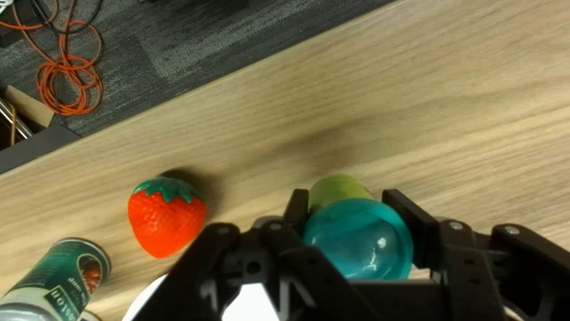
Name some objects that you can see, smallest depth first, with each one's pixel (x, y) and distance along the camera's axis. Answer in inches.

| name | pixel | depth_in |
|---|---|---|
| red toy strawberry | [165, 215] | 7.3 |
| green tin can | [60, 286] | 8.0 |
| cardboard box | [46, 139] | 48.3 |
| orange cable | [80, 72] | 48.6 |

